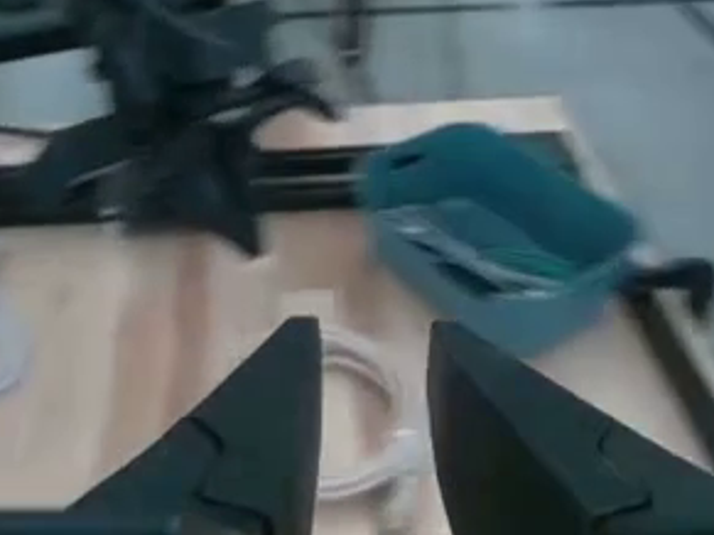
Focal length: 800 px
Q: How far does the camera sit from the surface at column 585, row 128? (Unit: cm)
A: about 253.6 centimetres
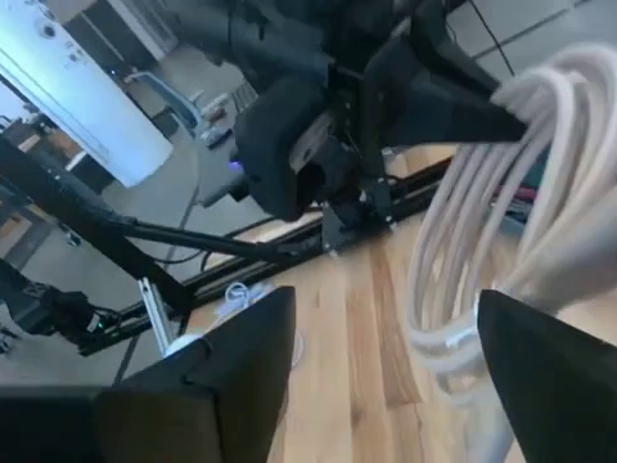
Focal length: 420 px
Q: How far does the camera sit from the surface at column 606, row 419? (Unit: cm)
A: about 5.7 centimetres
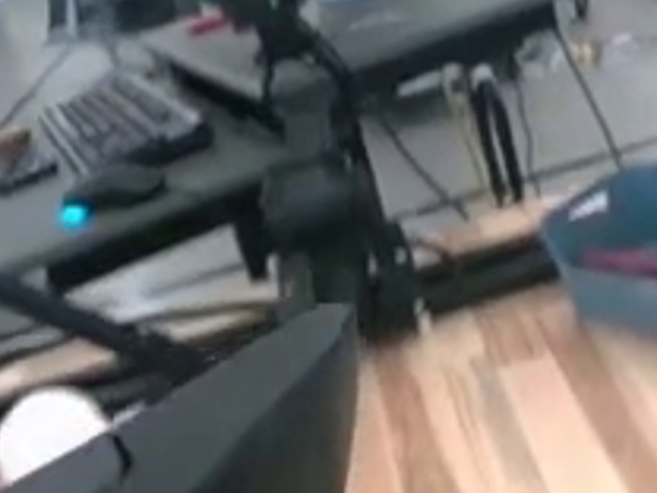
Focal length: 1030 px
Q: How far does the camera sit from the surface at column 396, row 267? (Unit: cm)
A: about 90.2 centimetres
